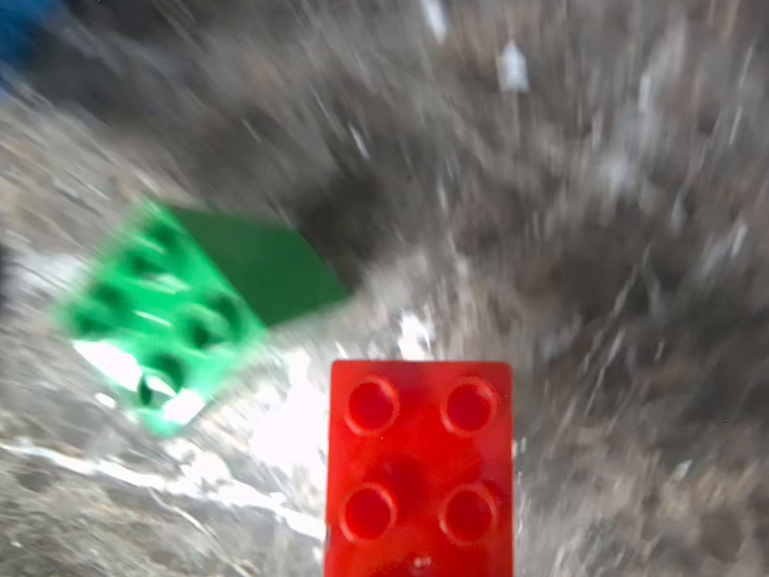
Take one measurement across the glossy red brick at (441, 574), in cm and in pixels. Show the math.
True size ≈ 2.9 cm
Edge pixels: (325, 574), (512, 575)
Apparent size = sqrt((512 - 325)^2 + (575 - 574)^2) = 187 px
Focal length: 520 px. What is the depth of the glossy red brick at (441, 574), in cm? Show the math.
Depth = focal length * true size / apparent size = 520 * 2.9 / 187 = 8.1 cm
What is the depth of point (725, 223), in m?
0.15
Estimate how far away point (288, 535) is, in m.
0.19
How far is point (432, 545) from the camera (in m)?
0.08
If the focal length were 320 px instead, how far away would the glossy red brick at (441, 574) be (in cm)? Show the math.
Depth = focal length * true size / apparent size = 320 * 2.9 / 187 = 5.0 cm
